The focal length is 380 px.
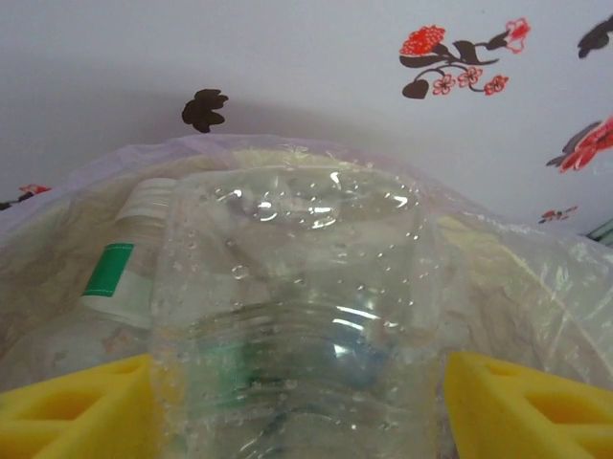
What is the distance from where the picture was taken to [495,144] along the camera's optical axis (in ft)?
1.334

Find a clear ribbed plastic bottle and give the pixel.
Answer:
[296, 316]

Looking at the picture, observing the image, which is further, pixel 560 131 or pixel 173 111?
pixel 560 131

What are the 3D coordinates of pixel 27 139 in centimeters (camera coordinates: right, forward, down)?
(-20.4, 27.1, -6.6)

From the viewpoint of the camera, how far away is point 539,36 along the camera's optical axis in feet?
0.978

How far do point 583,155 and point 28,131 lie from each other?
58.1 centimetres

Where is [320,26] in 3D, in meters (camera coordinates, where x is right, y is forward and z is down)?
(0.009, 0.250, -0.136)

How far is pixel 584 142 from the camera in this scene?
1.447 feet

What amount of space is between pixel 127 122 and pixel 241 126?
0.280 ft

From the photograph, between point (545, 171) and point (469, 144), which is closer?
point (469, 144)

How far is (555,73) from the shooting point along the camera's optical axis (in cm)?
33.6

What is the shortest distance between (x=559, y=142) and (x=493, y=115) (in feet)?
0.426

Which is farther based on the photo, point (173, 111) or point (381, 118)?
point (381, 118)

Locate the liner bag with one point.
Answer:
[536, 286]

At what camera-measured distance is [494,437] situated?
69mm

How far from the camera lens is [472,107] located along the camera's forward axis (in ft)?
1.148

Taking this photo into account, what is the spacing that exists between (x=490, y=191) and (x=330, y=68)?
1.025ft

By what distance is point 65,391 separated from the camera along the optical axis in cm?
7.2

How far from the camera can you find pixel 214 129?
30.3cm
